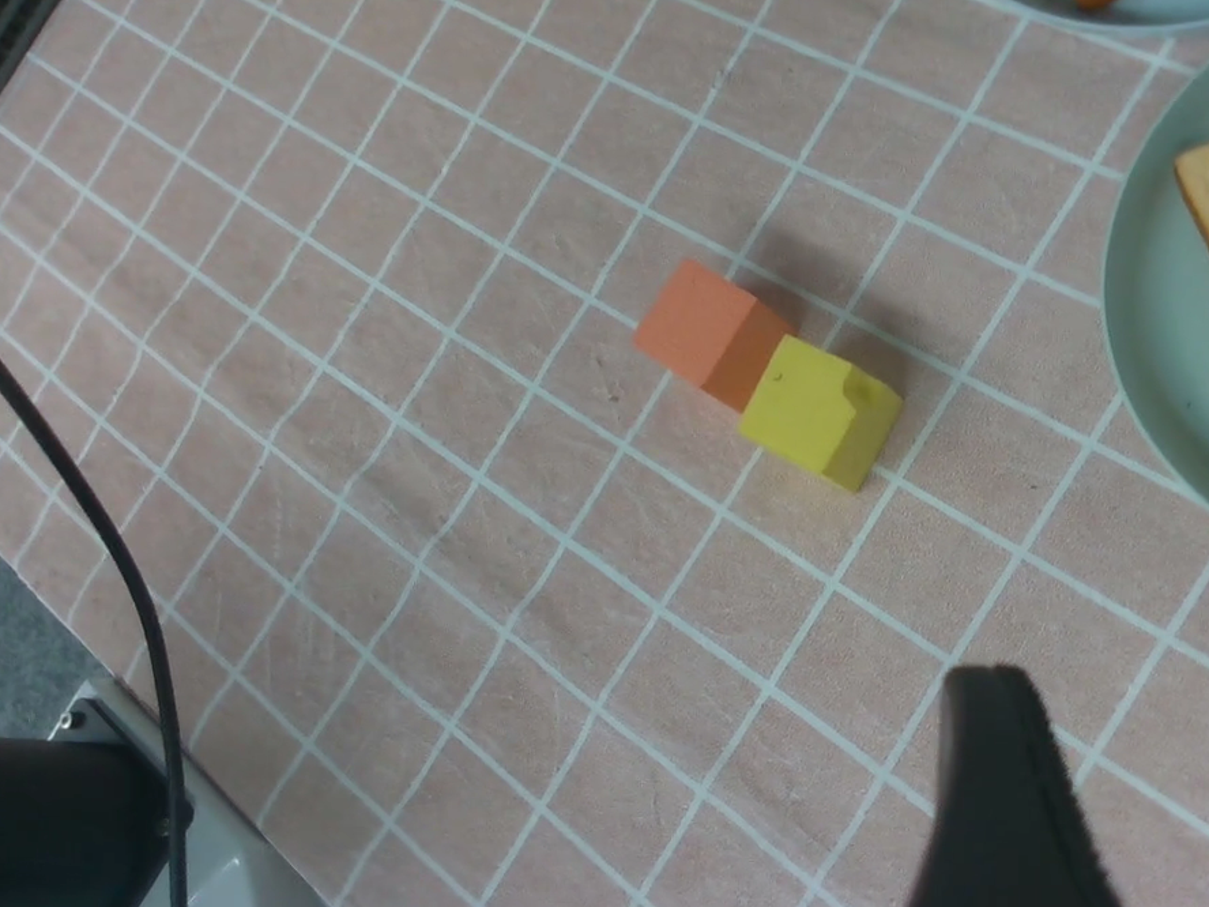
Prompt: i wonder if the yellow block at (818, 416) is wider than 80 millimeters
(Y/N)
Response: N

